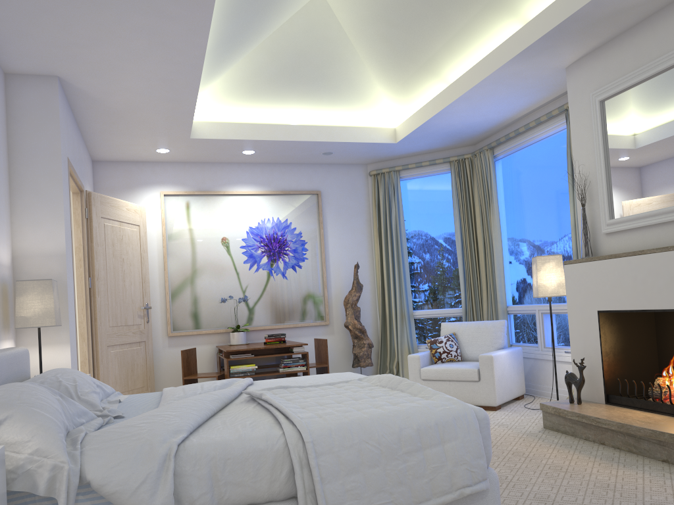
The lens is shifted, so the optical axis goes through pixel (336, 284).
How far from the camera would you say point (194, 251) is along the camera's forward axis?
5.95 metres

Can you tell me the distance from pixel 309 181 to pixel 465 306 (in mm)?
2149

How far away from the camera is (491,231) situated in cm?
576

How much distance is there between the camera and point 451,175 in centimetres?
611

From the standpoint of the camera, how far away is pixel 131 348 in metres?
5.29

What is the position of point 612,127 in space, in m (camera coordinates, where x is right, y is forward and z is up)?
(1.76, 3.73, 1.00)

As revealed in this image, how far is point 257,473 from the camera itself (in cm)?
189

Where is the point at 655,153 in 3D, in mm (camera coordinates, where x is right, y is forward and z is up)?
(1872, 3422, 765)

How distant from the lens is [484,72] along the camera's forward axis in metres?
4.23

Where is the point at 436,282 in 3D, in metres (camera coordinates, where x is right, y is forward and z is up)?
(1.08, 6.29, 0.01)

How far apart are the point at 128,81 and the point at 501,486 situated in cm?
335

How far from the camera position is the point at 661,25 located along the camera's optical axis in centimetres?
335

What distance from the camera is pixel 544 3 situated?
3.68 m

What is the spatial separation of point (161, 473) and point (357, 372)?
4717mm

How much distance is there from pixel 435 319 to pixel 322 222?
5.27 feet

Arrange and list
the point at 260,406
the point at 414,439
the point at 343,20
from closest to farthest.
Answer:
the point at 414,439
the point at 260,406
the point at 343,20

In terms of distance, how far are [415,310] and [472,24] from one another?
122 inches

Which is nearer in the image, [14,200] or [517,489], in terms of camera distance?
[517,489]

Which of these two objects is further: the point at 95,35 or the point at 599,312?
the point at 599,312

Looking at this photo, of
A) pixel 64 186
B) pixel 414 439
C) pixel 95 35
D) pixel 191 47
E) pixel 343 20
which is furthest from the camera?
pixel 343 20

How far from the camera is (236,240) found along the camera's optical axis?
20.0 ft

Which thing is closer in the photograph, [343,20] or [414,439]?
[414,439]

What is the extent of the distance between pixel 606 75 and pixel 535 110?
1290 mm
